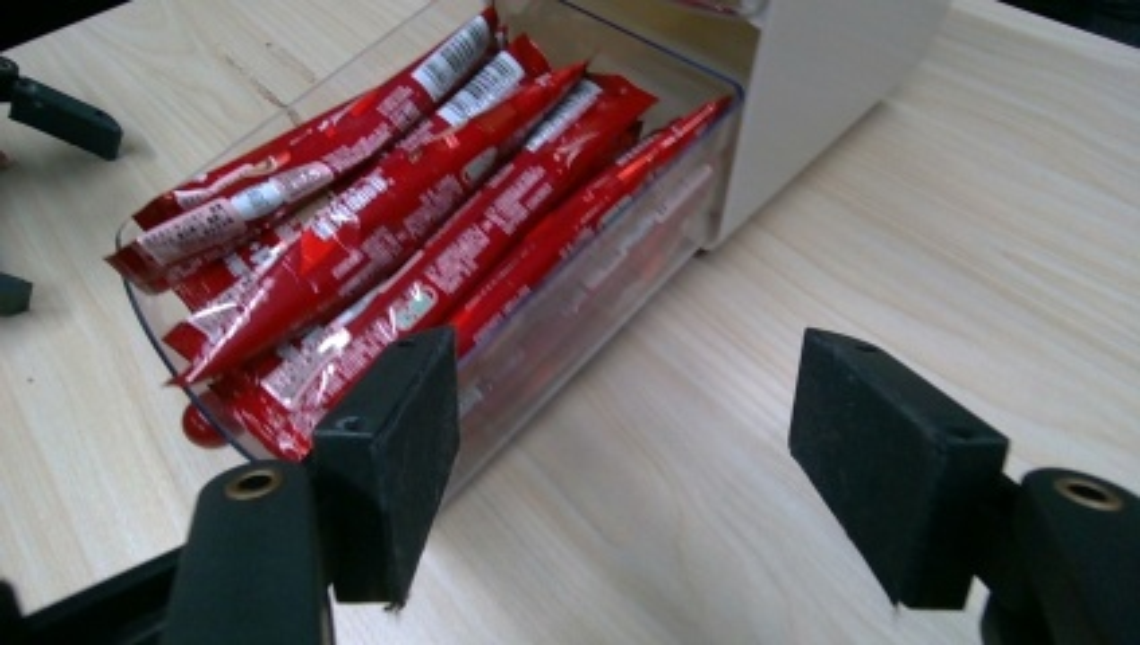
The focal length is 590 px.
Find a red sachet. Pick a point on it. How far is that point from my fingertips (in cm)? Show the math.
Where the fingertips would meet: at (615, 356), depth ~ 11.2 cm
Red sachet: at (375, 224), depth ~ 15.9 cm
Ahead = object depth - fingertip depth = 15.9 - 11.2 = 4.7 cm
Right of the fingertips ~ -6.2 cm
Down from the fingertips ~ -3.3 cm
Distance = sqrt(ahead**2 + right**2 + down**2) = sqrt(4.7**2 + (-6.2)**2 + (-3.3)**2) = 8.5 cm
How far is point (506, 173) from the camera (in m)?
0.17
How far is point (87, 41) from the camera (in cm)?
35.9
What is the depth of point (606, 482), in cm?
19.2
